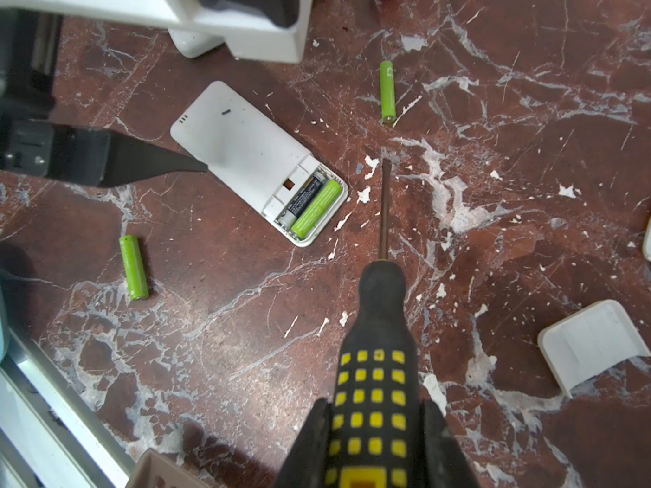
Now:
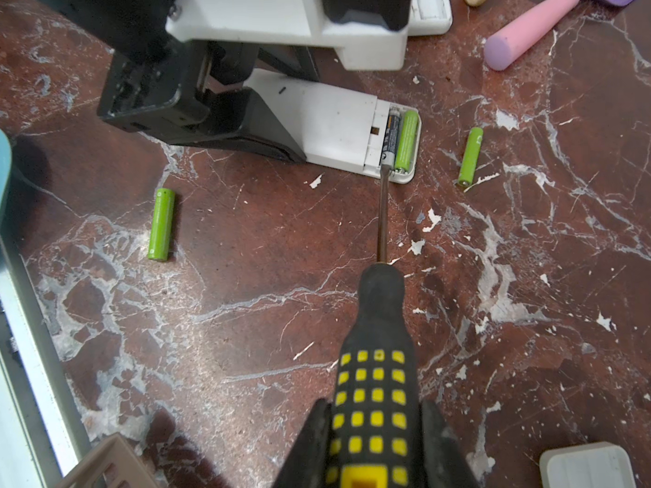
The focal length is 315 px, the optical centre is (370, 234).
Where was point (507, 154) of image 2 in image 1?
[424, 74]
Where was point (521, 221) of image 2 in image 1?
[456, 131]
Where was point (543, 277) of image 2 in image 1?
[493, 174]
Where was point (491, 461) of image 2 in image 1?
[493, 359]
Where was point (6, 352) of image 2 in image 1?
[50, 421]
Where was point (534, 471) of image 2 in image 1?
[536, 353]
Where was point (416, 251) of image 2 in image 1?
[364, 199]
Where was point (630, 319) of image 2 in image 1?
[593, 178]
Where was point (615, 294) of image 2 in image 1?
[571, 161]
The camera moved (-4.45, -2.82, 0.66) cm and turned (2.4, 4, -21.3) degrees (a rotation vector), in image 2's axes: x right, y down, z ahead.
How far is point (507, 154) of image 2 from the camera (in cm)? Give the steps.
Match in image 1: (424, 74)
Lens distortion: small, but non-square pixels can throw off triangulation
Depth by eye ≈ 24.5 cm
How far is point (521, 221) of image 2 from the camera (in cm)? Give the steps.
Match in image 1: (456, 131)
Lens distortion: small
Corrected for the turn = (456, 131) rotated by (-2.4, -4, 21.3) degrees = (460, 180)
Parallax in x = 460 − 521 = -61 px
Pixels from centre = 460 − 370 = 90 px
Depth = (focal length × move right − pixels from centre × move ahead) ÷ parallax = (315 × (-4.45) − 90 × 0.66) ÷ (-61) = (-1401.75 − 59.4) ÷ (-61) = -1461.15 ÷ (-61) = 24.0 cm
